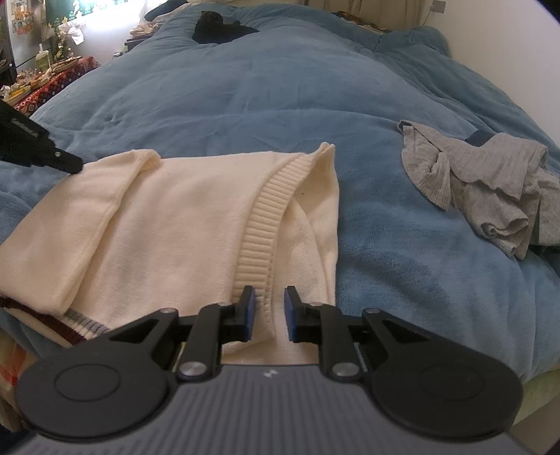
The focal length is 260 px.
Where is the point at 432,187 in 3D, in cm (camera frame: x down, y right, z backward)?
(-3.9, 14.5, -19.7)

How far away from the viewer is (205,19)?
0.855m

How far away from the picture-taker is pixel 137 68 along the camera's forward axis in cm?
53.5

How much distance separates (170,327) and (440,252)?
181mm

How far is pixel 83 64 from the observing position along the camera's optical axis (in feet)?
3.214

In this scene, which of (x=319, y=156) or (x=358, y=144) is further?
(x=358, y=144)

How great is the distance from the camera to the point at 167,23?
3.381 feet

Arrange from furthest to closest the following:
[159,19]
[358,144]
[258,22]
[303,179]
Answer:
[159,19], [258,22], [358,144], [303,179]

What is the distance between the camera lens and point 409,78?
2.537ft

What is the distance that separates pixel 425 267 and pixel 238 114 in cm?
27.9

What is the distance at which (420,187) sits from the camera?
0.198 m

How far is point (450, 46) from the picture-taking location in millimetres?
848

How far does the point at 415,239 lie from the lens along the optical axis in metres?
0.168

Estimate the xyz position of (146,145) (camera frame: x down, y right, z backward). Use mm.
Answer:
(-106, -154, -285)

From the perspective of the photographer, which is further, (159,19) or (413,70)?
(159,19)

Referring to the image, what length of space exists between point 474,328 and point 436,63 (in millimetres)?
1092

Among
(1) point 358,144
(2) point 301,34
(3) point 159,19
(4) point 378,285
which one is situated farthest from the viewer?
(3) point 159,19

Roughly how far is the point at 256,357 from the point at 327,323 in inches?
2.62

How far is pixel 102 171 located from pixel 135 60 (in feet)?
2.061

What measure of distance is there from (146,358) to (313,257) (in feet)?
0.401

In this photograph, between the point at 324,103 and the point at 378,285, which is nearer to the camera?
the point at 378,285

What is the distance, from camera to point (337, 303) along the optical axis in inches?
5.90

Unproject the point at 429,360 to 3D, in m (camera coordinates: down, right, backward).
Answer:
(0.033, 0.040, -0.051)
